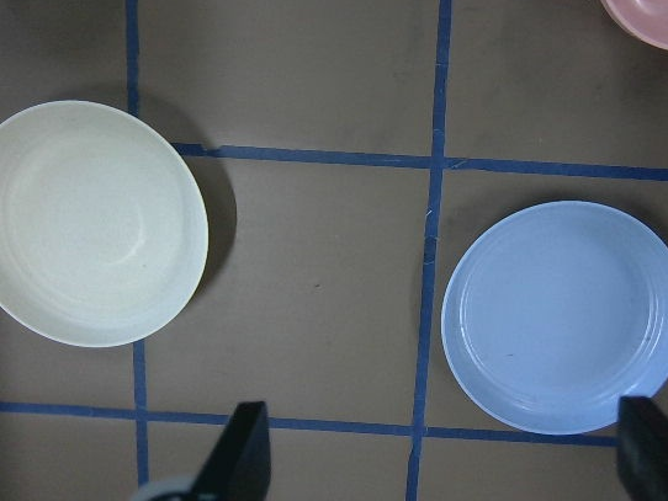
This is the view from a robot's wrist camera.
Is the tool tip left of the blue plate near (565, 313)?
yes
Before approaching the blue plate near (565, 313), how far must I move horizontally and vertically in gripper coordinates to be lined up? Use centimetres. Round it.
13 right, then 7 down
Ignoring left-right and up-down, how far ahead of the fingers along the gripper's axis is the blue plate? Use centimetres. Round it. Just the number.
32
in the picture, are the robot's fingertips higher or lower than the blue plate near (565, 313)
lower
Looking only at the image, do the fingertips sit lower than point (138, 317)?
yes
